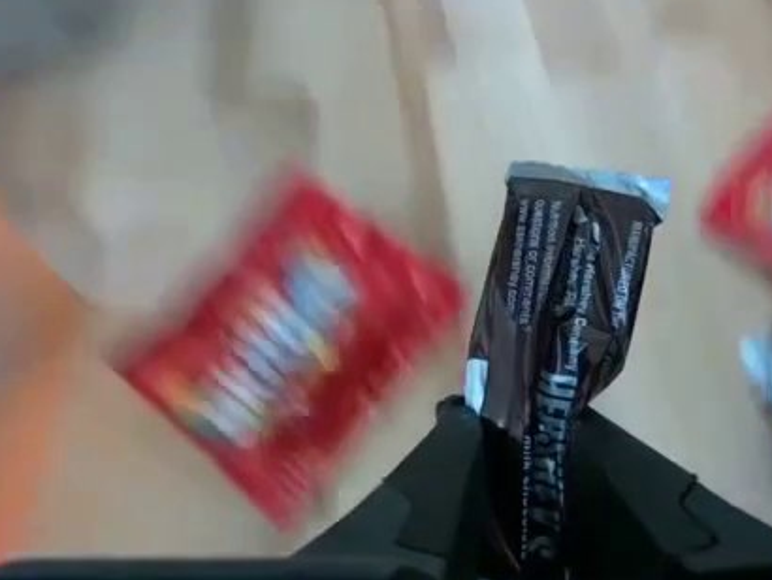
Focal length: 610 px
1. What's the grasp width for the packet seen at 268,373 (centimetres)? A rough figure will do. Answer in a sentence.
For the packet seen at 268,373, the width is 8 centimetres.
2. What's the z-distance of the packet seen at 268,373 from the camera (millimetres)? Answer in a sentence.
Relative to the camera, the packet seen at 268,373 sits at a depth of 171 millimetres.
